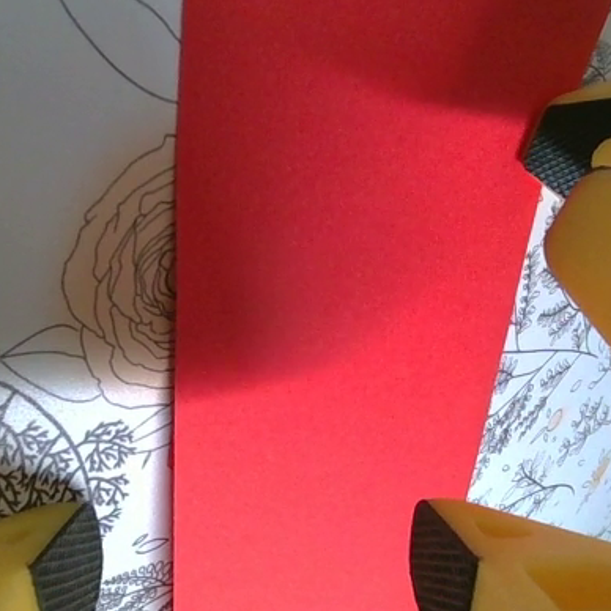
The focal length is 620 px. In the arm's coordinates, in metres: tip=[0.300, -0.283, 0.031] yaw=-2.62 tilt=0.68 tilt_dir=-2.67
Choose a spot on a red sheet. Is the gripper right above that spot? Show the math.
Red sheet: pixel (369, 66)
Where the gripper would land: (197, 474)
Error right in the picture ≈ 0.034 m
Error up in the picture ≈ 0.063 m
Picture right, in the arm's axes = (cos(yaw), sin(yaw)) = (cos(-2.62), sin(-2.62)) = (-0.867, -0.498)
Picture up, in the arm's axes = (-sin(yaw), cos(yaw)) = (0.498, -0.867)
Move = error right × picture right + error up × picture up = 0.034 × (-0.867, -0.498) + 0.063 × (0.498, -0.867) = (0.002, -0.072) m
Goal = tip + move = (0.300, -0.283) + (0.002, -0.072) = (0.302, -0.355) m
Length of the move = √(0.002² + (-0.072)²) = 0.072 m
Lined up (within 0.02 m)? 0.072 ≥ 0.02, so no
